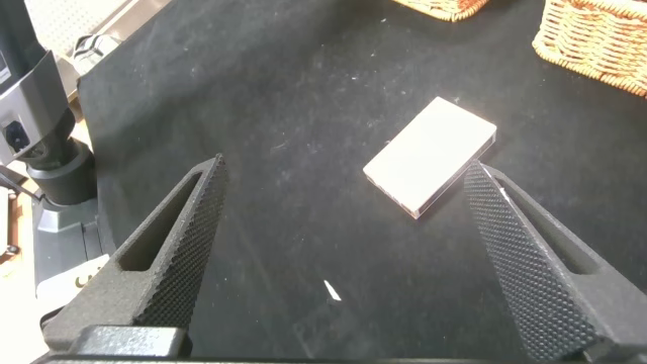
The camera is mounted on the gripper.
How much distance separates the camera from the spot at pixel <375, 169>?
The spot at pixel <375, 169> sits about 0.29 m away.
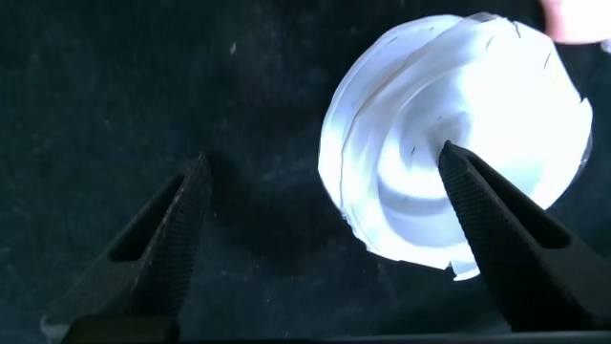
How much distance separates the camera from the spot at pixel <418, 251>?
The spot at pixel <418, 251> sits about 0.12 m away.
